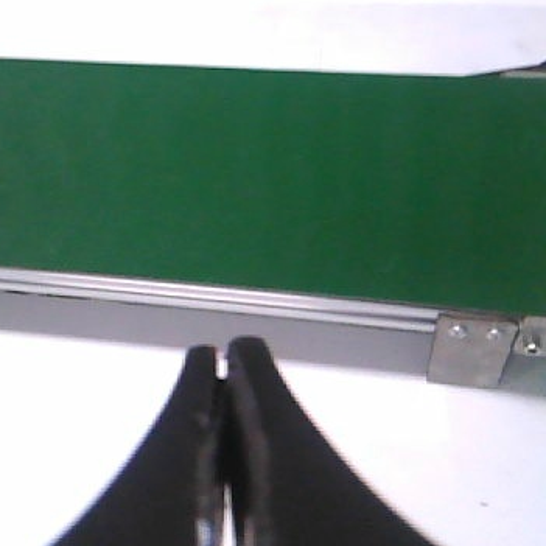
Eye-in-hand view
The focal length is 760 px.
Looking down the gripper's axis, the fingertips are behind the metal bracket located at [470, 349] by 21.0cm.
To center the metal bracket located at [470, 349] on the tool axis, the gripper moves 11.1cm to the right and 12.1cm down.
